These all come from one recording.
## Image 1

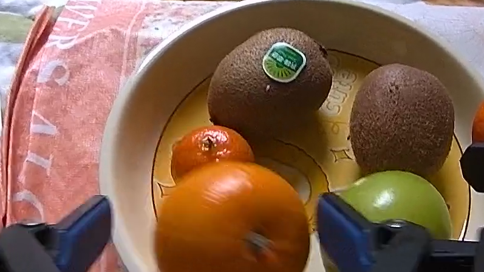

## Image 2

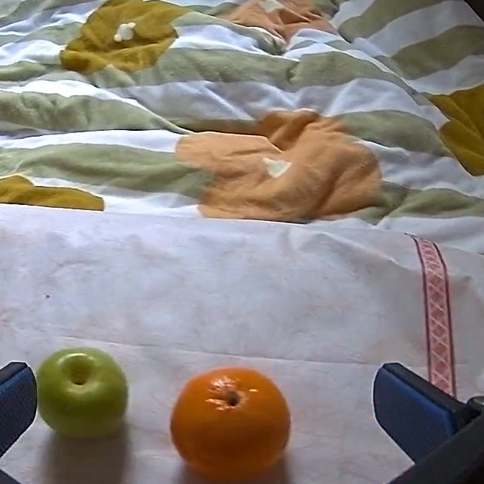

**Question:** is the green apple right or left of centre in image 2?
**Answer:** Left

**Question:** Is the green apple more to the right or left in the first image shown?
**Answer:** Right

